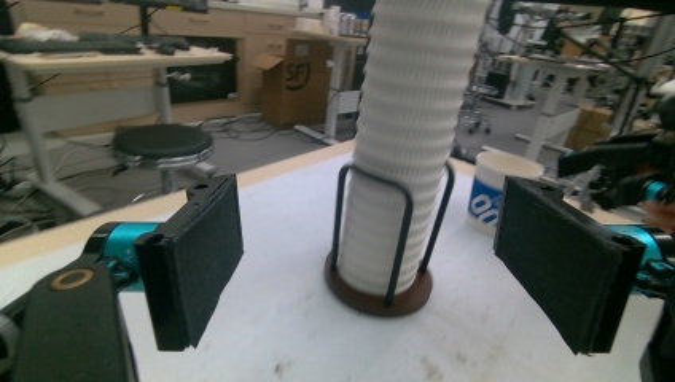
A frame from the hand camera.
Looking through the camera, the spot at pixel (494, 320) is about 32 cm away.
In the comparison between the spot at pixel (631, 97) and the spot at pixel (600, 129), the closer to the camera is the spot at pixel (631, 97).
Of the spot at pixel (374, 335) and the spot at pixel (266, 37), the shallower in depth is the spot at pixel (374, 335).
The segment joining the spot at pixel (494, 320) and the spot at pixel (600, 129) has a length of 333 cm.
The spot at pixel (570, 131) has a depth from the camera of 303 cm.
